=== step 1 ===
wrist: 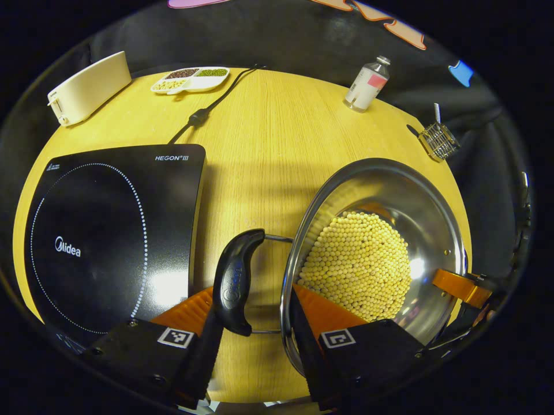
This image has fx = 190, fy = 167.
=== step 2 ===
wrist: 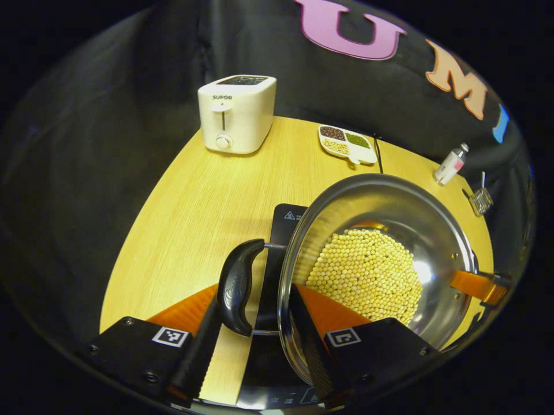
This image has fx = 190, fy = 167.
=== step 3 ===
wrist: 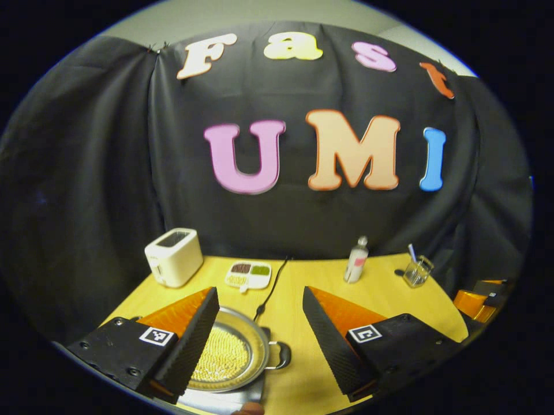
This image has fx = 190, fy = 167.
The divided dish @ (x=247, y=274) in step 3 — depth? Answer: 632 millimetres.
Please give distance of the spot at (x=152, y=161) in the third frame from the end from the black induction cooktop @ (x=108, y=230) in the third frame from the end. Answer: 81 millimetres.
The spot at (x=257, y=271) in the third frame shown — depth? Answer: 656 millimetres.
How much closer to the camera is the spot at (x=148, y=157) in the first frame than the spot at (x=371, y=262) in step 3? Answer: 561 millimetres.
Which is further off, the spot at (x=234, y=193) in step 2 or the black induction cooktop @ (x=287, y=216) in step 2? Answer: The spot at (x=234, y=193) in step 2.
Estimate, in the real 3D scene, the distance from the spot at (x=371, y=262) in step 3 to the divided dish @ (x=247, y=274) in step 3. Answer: 523 millimetres.
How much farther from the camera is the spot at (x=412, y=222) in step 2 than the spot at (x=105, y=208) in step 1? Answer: 94 millimetres.
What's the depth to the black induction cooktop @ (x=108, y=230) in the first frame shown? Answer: 104 millimetres.
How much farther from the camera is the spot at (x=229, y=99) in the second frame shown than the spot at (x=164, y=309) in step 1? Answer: 151 millimetres.
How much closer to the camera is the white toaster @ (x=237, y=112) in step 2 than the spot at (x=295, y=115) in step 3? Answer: 275 millimetres.
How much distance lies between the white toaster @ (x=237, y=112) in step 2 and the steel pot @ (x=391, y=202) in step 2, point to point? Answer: 280 millimetres.
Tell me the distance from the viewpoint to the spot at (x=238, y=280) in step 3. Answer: 592 millimetres.
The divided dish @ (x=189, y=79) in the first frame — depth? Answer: 271 millimetres.
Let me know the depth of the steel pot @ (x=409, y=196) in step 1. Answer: 181 millimetres.
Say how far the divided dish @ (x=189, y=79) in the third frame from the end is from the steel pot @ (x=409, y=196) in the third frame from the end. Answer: 460 millimetres.
